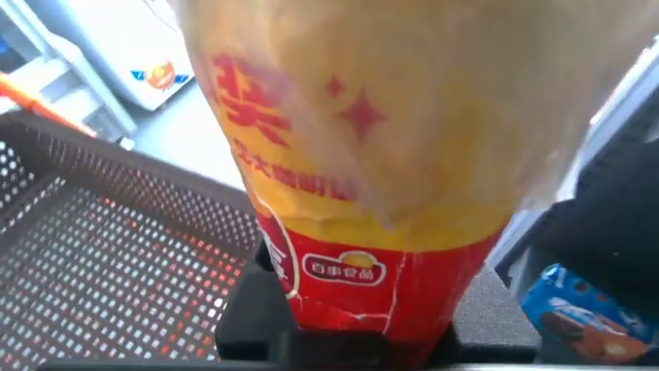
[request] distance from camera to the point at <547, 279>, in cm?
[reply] Approx. 50.9 cm
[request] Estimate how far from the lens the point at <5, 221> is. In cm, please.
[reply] Approx. 38.3 cm
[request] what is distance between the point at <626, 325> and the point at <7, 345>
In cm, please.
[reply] Approx. 71.1 cm
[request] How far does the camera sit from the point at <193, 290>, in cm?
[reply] Approx. 33.7 cm
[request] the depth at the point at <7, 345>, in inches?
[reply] Approx. 12.3 in
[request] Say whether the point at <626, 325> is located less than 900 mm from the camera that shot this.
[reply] Yes
